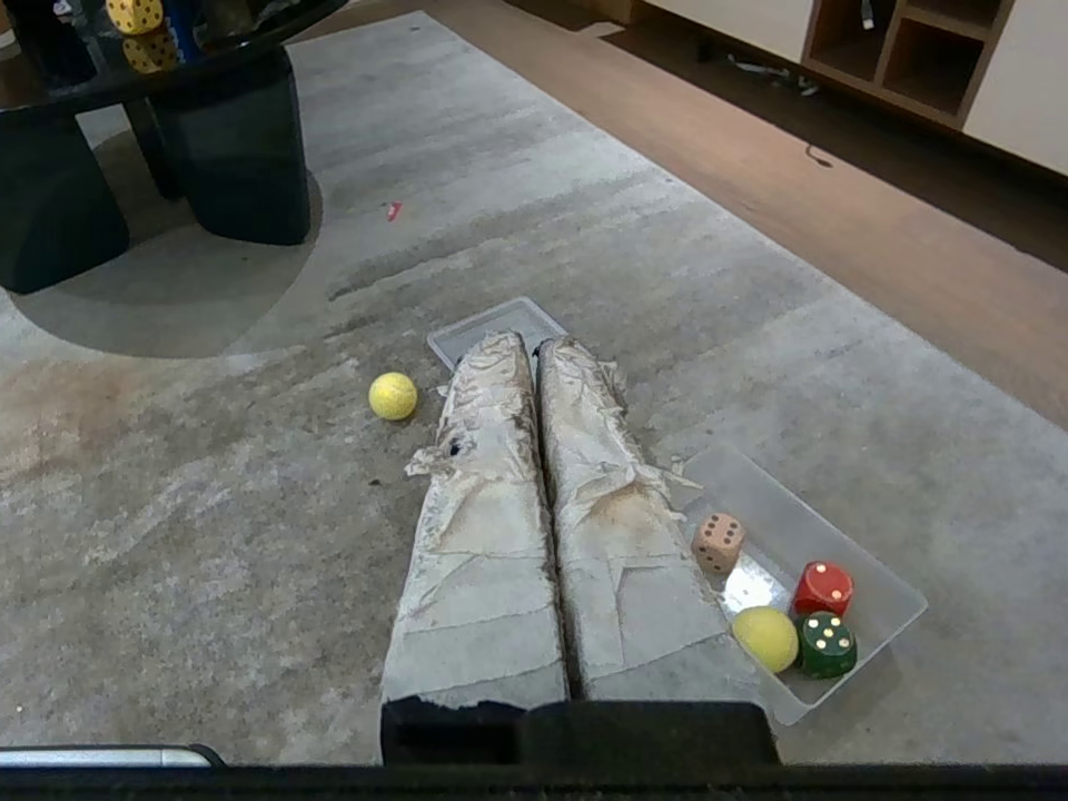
### Does the dark green die at (824, 638) have a width larger than 7 cm? Answer in JSON.
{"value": false}

### Which way, right or left, should the ball be shifted to be centred horizontally in the image? Answer in JSON.
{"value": "left"}

